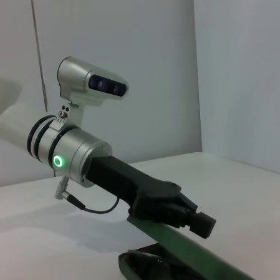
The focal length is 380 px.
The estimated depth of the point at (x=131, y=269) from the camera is 42.2 cm.
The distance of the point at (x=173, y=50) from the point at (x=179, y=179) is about 34.6 cm.
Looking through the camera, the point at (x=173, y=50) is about 94.4 cm away.
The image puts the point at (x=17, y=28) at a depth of 77.7 cm.
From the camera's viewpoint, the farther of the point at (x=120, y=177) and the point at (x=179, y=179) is the point at (x=179, y=179).
